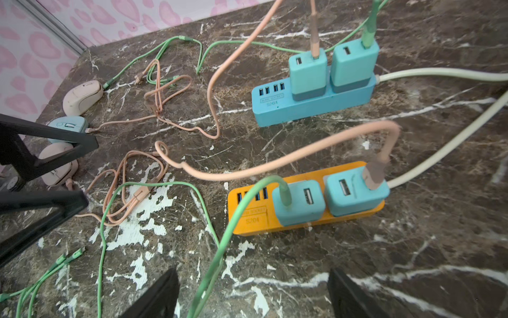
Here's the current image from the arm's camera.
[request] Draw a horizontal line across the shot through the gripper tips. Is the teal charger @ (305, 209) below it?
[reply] no
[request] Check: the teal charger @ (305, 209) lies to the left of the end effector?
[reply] no
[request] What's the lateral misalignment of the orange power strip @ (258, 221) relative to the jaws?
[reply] right by 0.2 inches
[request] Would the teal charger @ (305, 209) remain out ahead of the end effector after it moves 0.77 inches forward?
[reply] yes
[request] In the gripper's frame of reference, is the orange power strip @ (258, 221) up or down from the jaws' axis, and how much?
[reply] down by 2.2 inches
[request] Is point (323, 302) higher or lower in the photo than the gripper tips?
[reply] lower
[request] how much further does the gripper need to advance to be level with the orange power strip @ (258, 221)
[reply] 3.3 inches
